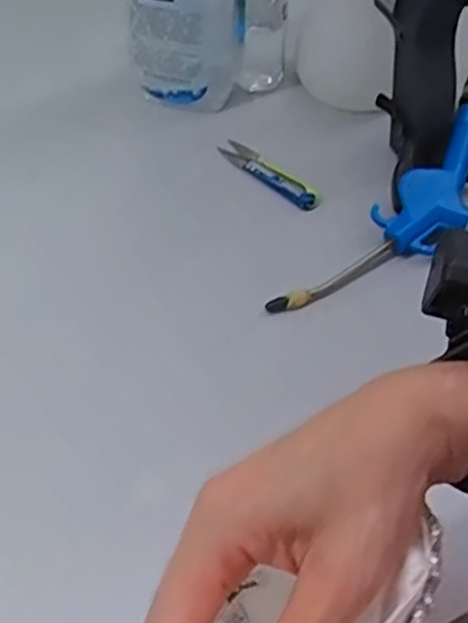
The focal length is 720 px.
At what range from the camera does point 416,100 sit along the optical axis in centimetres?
53.5

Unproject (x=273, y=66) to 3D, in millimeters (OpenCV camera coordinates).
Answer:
(36, -223, 636)

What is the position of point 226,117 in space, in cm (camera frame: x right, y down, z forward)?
(-0.7, -17.8, 64.7)

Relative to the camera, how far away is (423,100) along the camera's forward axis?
53.5 centimetres

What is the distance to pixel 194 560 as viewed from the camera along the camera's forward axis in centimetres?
23.2

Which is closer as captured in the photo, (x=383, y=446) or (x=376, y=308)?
(x=383, y=446)

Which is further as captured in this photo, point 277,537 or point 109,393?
point 109,393

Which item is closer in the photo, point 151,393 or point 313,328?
point 313,328

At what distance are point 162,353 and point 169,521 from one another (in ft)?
0.647

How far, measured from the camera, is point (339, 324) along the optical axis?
2.252 feet

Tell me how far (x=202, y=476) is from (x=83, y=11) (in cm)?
52.0

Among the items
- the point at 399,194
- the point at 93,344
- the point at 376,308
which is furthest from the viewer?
the point at 93,344

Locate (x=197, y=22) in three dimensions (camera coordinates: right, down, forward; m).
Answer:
(-0.029, -0.227, 0.549)

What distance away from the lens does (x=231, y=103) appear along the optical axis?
641 millimetres

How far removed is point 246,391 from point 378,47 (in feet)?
1.266

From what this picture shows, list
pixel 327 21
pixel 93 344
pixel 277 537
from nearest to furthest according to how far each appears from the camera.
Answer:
1. pixel 277 537
2. pixel 327 21
3. pixel 93 344

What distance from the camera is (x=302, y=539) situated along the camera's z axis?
0.236 meters

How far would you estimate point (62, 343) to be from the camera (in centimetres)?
83.4

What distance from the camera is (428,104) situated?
53.7cm

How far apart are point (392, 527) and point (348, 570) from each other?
0.019 m

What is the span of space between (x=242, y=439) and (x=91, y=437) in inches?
7.21

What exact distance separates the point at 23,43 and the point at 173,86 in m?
0.204

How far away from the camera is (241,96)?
25.07 inches
